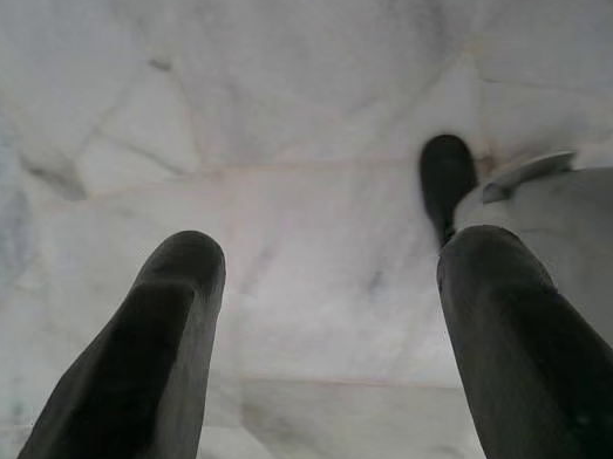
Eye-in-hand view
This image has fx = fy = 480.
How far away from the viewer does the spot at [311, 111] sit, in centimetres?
About 60.9 cm.
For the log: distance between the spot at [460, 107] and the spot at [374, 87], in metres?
About 0.107 m.
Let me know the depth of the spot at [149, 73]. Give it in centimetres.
About 63.3 cm.
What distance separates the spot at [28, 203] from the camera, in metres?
About 0.703 m.
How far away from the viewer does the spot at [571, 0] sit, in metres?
About 0.545 m.
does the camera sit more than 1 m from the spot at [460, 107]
Nope.
